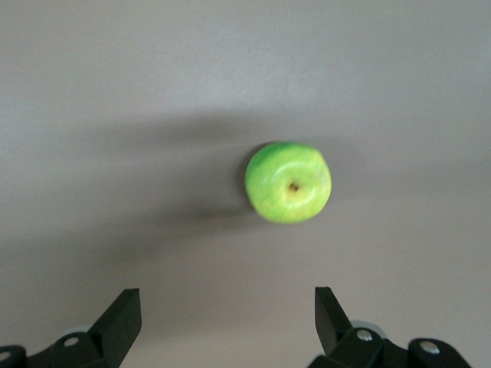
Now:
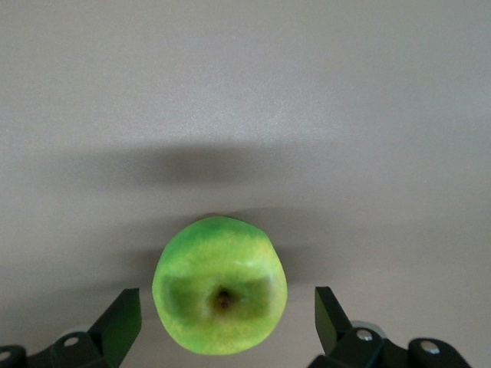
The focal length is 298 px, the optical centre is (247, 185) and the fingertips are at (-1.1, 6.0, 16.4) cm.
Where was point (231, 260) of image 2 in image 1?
[300, 161]
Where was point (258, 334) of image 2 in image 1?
[315, 207]
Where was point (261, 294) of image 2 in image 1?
[317, 182]
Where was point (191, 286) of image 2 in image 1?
[276, 177]
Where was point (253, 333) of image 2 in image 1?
[313, 206]
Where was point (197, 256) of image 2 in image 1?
[279, 160]
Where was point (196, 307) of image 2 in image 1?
[279, 190]
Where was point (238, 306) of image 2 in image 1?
[304, 190]
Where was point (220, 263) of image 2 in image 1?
[293, 163]
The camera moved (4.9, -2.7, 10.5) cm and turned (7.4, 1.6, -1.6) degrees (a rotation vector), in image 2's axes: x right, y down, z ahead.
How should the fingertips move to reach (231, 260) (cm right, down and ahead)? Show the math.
Match in image 1: (300, 161)
Lens distortion: small
Without the rotation = (300, 161) rotated by (-7.4, -1.6, 1.6) degrees = (291, 201)
Shift in x = 291 - 231 = 60 px
Pixels from centre = 291 - 247 = 44 px
Depth = (focal length · move right - pixels from centre · move ahead) / shift = (298 · 4.9 - 44 · 10.5) / 60 = (1460.2 - 462) / 60 = 998.2 / 60 = 16.6 cm
Right of the camera = (x - centre x) · depth / focal length = (231 - 247) · 16.6 / 298 = -0.9 cm
Down from the camera = (y - centre y) · depth / focal length = (260 - 185) · 16.6 / 298 = 4.2 cm
From the fingertips = (right, down, depth) - fingertips = (-0.9, 4.2, 16.6) - (-1.1, 6.0, 16.4) = (0.2, -1.8, 0.2) cm
Between the fingers? maybe
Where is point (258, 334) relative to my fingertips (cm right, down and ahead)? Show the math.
Match in image 1: (315, 207)
Lens distortion: small
Without the rotation = (315, 207) rotated by (-7.4, -1.6, 1.6) degrees = (306, 248)
Shift in y = 248 - 334 = -86 px
Pixels from centre = 248 - 185 = 63 px
Depth = (focal length · move down - pixels from centre · move ahead) / shift = (298 · (-2.7) - 63 · 10.5) / (-86) = (-804.6 - 661.5) / (-86) = -1466.1 / (-86) = 17.0 cm
Right of the camera ≈ 0.6 cm
Down from the camera ≈ 8.6 cm
From the fingertips = (right, down, depth) - fingertips = (0.6, 8.6, 17.0) - (-1.1, 6.0, 16.4) = (1.7, 2.6, 0.6) cm
Between the fingers? no
